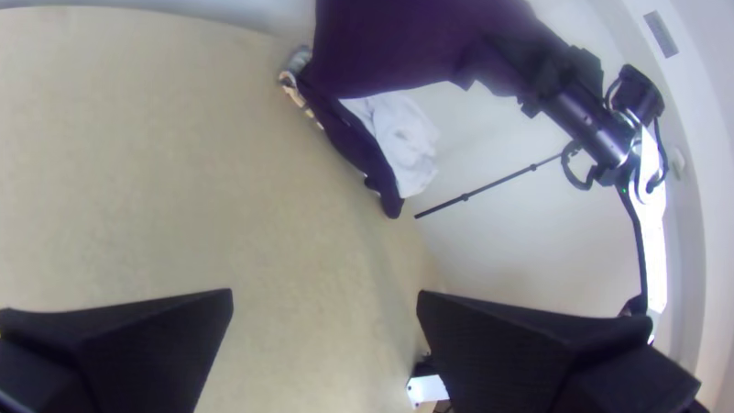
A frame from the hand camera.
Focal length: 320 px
distance between the cloth at <408, 143> and the dark garment at <350, 139>	0.117 m
pixel <133, 173> depth	0.224 m
pixel <281, 30> depth	0.782 m
the dark garment at <350, 139> camera depth	0.514 m
